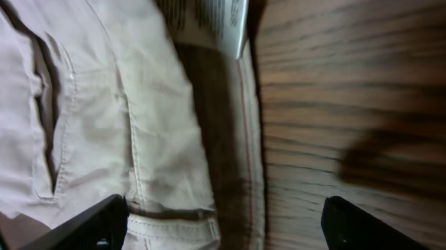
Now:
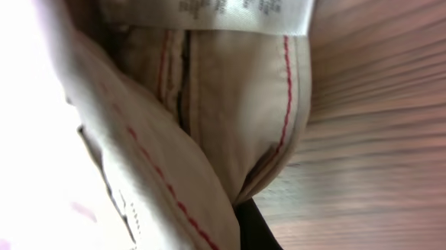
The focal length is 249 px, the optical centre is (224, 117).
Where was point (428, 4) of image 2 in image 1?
out of view
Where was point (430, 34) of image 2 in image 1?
out of view
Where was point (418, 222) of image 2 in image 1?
out of view
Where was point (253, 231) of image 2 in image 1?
on the gripper
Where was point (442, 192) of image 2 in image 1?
out of view
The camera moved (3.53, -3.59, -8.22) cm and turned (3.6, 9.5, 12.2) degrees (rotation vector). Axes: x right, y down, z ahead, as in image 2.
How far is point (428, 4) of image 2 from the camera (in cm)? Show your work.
Match in image 1: out of view, so can't triangulate
Estimated depth ≈ 11.4 cm
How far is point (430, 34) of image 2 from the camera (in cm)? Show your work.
Match in image 1: out of view, so can't triangulate
Estimated depth ≈ 11.7 cm
